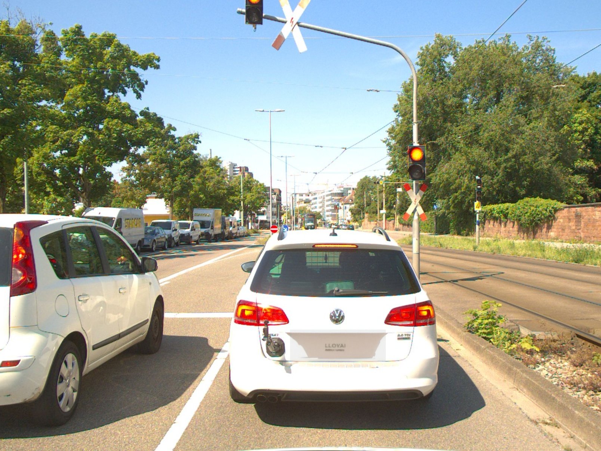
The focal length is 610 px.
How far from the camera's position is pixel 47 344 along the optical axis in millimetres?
4296

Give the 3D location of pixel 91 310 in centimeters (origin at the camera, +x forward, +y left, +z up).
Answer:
(513, 174, -68)

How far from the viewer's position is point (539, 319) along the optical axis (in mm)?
8571

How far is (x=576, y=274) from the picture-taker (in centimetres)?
1556

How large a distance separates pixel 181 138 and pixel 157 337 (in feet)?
167

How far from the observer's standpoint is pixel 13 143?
24186 millimetres

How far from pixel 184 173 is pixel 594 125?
51.8 meters

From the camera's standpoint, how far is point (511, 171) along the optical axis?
166 feet

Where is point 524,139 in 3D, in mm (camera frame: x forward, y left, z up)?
(48678, -18255, 6659)

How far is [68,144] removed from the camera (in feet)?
114

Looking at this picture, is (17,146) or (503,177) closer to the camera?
(17,146)

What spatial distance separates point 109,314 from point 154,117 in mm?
34165

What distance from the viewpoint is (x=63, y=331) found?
14.8ft

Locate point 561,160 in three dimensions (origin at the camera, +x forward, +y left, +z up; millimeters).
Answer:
(56623, -24774, 5901)

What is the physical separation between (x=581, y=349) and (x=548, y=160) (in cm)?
4655

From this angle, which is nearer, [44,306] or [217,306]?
[44,306]

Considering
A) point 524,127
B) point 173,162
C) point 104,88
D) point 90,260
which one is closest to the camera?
point 90,260

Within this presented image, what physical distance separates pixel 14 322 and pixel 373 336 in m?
2.46

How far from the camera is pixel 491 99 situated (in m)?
52.7

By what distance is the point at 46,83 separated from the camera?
26.4m

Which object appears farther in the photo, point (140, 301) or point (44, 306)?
point (140, 301)

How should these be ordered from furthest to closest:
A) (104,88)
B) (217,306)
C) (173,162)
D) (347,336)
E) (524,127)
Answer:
(173,162)
(524,127)
(104,88)
(217,306)
(347,336)

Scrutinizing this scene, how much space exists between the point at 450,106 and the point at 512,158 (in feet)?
35.4
